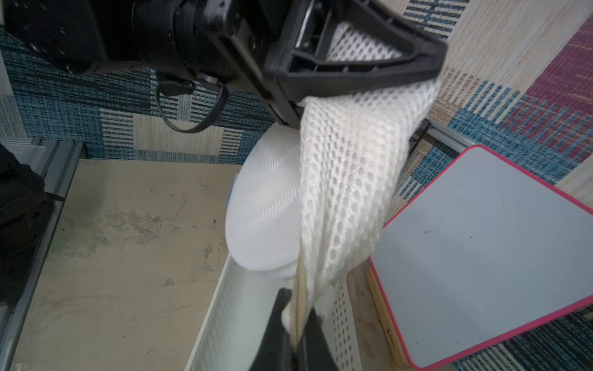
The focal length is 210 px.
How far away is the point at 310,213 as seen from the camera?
88 millimetres

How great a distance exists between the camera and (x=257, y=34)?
0.343 ft

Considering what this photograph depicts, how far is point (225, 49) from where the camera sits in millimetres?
104

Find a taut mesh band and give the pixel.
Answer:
(346, 193)

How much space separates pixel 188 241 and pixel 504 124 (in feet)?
2.346

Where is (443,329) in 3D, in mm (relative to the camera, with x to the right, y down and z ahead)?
(267, 240, 368)

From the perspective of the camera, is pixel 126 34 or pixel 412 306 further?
pixel 412 306

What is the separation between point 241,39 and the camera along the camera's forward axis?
98 millimetres

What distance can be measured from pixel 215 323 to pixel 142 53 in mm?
391

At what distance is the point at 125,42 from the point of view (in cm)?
14.3

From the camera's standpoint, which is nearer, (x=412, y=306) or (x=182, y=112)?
(x=412, y=306)

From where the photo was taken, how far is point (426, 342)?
15.05 inches

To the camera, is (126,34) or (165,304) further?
(165,304)

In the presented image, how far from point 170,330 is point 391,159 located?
42.6cm

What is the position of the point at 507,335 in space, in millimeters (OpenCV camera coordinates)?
(310, 205, 300)

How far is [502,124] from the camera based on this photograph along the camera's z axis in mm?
431

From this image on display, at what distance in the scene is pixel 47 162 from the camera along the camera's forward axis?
49.4 centimetres

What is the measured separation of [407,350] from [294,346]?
47.9 centimetres
